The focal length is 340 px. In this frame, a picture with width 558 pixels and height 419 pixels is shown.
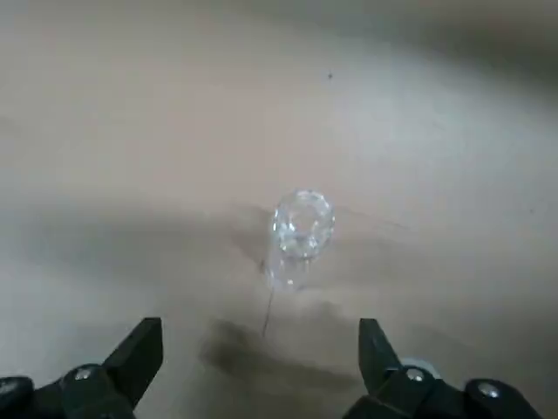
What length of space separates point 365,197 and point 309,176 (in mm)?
39

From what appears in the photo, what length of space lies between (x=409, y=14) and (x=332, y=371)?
0.30 meters

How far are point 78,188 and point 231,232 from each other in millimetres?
100

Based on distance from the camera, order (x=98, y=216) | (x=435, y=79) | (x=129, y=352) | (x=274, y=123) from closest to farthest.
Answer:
(x=129, y=352), (x=98, y=216), (x=274, y=123), (x=435, y=79)

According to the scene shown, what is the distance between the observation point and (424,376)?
93mm

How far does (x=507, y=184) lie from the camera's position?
0.763ft

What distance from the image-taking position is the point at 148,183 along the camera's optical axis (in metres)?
0.21

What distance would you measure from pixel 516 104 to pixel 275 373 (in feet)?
0.89

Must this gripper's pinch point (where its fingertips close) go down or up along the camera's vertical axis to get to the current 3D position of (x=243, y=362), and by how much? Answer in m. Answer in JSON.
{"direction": "down", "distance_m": 0.026}

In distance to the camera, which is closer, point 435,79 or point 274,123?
point 274,123

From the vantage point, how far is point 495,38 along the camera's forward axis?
0.30 metres

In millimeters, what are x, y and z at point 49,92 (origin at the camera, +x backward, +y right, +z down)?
(-237, -164, -86)

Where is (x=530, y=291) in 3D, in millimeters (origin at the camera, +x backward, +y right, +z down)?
(-201, 150, 47)

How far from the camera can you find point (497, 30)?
303 millimetres

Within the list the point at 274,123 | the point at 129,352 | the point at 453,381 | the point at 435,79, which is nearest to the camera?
the point at 129,352

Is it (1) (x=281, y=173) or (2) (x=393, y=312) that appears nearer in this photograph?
(2) (x=393, y=312)

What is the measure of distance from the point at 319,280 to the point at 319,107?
5.06 inches

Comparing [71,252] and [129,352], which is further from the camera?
[71,252]

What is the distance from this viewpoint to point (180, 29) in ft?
0.90

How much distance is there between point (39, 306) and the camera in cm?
17.8

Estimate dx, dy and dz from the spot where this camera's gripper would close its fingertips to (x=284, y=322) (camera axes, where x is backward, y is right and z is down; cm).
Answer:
(-2.8, 1.1, 0.8)

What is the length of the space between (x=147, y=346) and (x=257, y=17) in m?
0.27

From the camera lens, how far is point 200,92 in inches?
9.73

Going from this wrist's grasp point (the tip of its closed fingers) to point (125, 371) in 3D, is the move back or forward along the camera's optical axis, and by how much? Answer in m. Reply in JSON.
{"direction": "back", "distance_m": 0.047}

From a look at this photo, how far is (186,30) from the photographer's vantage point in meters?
0.27

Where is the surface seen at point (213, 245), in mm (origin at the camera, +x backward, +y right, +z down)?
(-199, -40, 18)

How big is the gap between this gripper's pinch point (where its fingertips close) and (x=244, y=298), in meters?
0.03
